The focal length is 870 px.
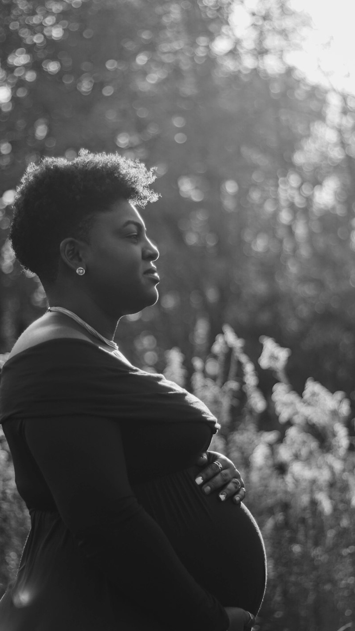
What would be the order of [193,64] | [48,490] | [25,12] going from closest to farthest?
[48,490], [25,12], [193,64]

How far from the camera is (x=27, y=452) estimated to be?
1.96 meters

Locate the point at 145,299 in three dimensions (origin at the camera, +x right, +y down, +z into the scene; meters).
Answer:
(-0.08, -0.04, 2.17)

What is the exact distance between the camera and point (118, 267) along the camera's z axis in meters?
2.13

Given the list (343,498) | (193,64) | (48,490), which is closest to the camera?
(48,490)

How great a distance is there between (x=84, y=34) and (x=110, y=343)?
38.9 feet

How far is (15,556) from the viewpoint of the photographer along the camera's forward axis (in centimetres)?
450

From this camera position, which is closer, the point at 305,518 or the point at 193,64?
the point at 305,518

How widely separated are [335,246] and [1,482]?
1951cm

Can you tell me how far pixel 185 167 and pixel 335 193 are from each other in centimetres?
1311

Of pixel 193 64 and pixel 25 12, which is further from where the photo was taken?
pixel 193 64

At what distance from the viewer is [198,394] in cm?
533

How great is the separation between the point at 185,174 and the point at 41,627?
13.1 meters

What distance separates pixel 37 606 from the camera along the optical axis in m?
1.96

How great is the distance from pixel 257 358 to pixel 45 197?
1488cm

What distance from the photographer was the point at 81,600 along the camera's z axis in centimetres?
194

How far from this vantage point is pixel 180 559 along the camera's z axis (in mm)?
2043

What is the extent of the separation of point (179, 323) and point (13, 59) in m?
5.19

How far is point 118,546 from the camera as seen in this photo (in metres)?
1.84

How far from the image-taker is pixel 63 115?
12.7 m

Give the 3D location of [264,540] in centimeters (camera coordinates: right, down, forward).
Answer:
(49, 127, 487)

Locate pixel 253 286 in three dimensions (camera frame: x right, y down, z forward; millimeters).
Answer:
(1421, -534, 16199)
